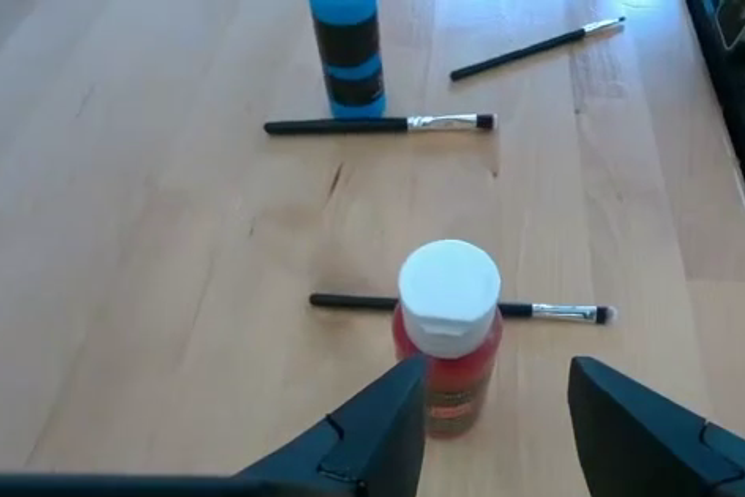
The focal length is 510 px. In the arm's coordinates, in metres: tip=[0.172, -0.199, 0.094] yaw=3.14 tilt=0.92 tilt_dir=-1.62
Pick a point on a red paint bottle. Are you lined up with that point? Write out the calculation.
Red paint bottle: at (445, 341)
Where the gripper would land if it went straight down: (460, 485)
Gap right in the image ≈ -0.010 m
Gap up in the image ≈ 0.019 m
Image right, in the arm's axes = (cos(yaw), sin(yaw)) = (cos(3.14), sin(3.14)) = (-1.000, 0.002)
Image up, in the arm's axes = (-sin(yaw), cos(yaw)) = (-0.002, -1.000)
Move = gap right × image right + gap up × image up = -0.010 × (-1.000, 0.002) + 0.019 × (-0.002, -1.000) = (0.010, -0.019) m
Goal = tip + move = (0.172, -0.199) + (0.010, -0.019) = (0.182, -0.218) m
Distance to move = √(0.010² + (-0.019)²) = 0.021 m
Lined up (within 0.02 m)? 0.021 ≥ 0.02, so no
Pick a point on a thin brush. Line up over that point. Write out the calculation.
Thin brush: at (561, 313)
Where the gripper would land if it went straight down: (460, 485)
Gap right in the image ≈ 0.048 m
Gap up in the image ≈ 0.077 m
Image right, in the arm's axes = (cos(yaw), sin(yaw)) = (cos(3.14), sin(3.14)) = (-1.000, 0.002)
Image up, in the arm's axes = (-sin(yaw), cos(yaw)) = (-0.002, -1.000)
Move = gap right × image right + gap up × image up = 0.048 × (-1.000, 0.002) + 0.077 × (-0.002, -1.000) = (-0.048, -0.077) m
Goal = tip + move = (0.172, -0.199) + (-0.048, -0.077) = (0.124, -0.276) m
Distance to move = √((-0.048)² + (-0.077)²) = 0.091 m
Lined up already (within 0.02 m)? 0.091 ≥ 0.02, so no
